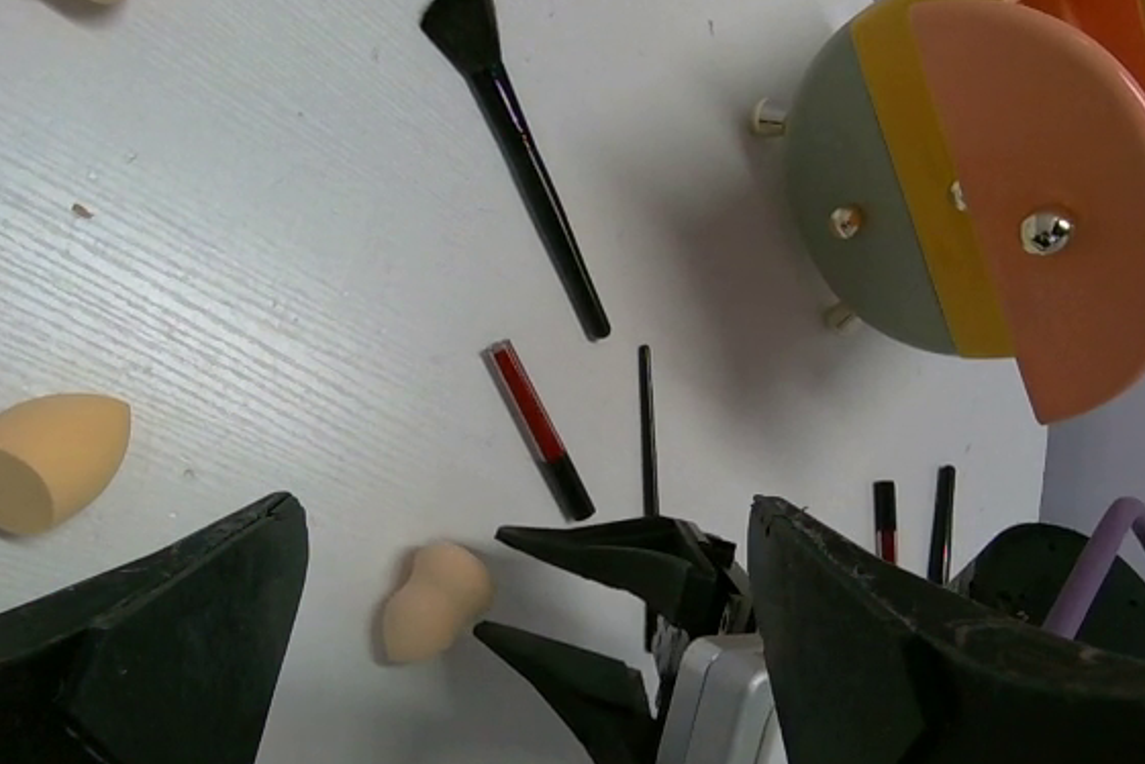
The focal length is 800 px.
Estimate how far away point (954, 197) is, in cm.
44.9
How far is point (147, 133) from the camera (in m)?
0.309
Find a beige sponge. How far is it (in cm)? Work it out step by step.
Location: (33, 464)
Opposite edges: (15, 406), (77, 510)
Apparent size = √((77 - 15)² + (510 - 406)²) = 121 px
Real size ≈ 3.9 cm
Distance = focal length · real size / apparent size = 800 · 3.9 / 121 = 25.8 cm
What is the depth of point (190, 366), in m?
0.315
